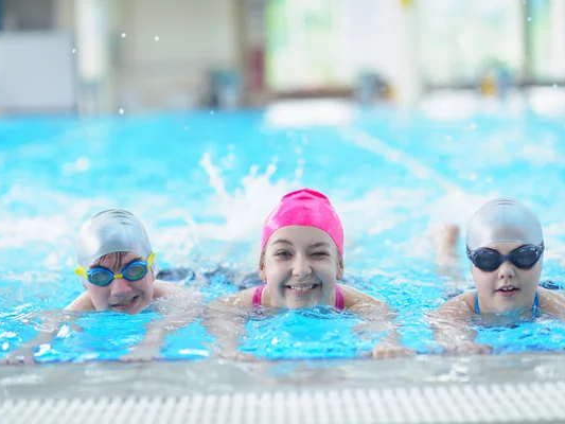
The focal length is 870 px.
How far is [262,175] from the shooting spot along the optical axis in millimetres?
9240

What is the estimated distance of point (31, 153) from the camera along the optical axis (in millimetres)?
11661

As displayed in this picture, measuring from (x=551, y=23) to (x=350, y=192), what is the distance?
20.0m

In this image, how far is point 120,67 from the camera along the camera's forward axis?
808 inches

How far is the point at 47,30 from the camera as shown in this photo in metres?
21.1

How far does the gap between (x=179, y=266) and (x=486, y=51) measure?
23.7m

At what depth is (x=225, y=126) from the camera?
48.2ft

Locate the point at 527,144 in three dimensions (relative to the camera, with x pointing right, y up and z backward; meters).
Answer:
(3.02, 0.83, -10.78)

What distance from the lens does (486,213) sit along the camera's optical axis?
3.43m

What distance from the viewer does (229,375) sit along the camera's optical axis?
2797 mm

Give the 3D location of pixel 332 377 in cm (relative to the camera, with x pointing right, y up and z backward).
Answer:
(16, -52, -275)

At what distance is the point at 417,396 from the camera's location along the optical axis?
2.53 m

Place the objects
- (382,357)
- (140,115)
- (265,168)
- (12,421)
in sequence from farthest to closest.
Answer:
1. (140,115)
2. (265,168)
3. (382,357)
4. (12,421)

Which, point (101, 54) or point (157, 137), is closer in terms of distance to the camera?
point (157, 137)

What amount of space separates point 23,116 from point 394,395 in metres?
17.6

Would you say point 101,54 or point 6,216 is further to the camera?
point 101,54

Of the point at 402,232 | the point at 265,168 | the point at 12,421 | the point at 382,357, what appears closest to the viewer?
the point at 12,421

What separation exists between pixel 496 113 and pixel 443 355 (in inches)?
504

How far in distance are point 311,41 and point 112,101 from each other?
7019 mm

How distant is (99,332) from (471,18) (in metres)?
24.8

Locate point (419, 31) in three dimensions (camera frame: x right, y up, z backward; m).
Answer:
(2.88, 3.80, -18.39)

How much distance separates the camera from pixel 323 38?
24920 millimetres

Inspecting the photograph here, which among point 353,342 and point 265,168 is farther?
point 265,168
